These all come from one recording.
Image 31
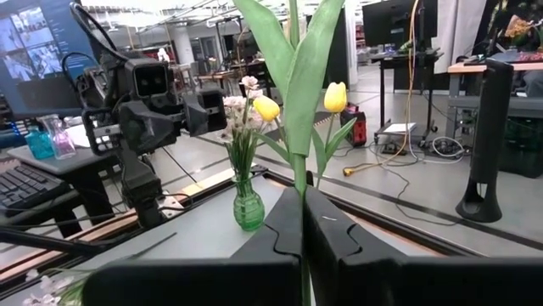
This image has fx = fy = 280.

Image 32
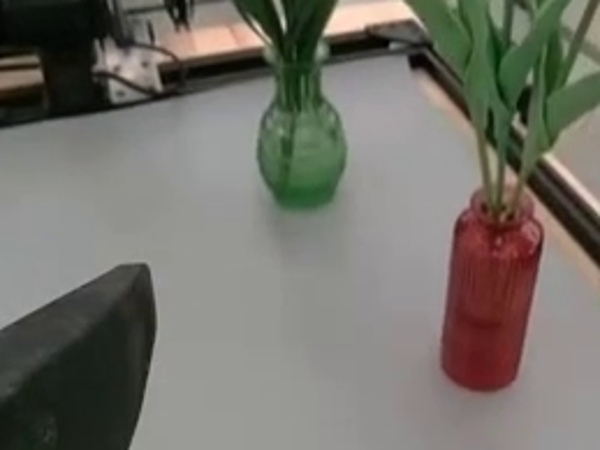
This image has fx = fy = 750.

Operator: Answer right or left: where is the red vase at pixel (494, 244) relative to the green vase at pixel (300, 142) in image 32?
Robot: Right
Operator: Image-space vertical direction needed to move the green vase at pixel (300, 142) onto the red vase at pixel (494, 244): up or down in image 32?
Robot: Down
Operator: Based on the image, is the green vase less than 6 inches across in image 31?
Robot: Yes
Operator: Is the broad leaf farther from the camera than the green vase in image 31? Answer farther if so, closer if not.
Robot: Closer
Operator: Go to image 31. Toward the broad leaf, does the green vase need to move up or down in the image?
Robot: Up
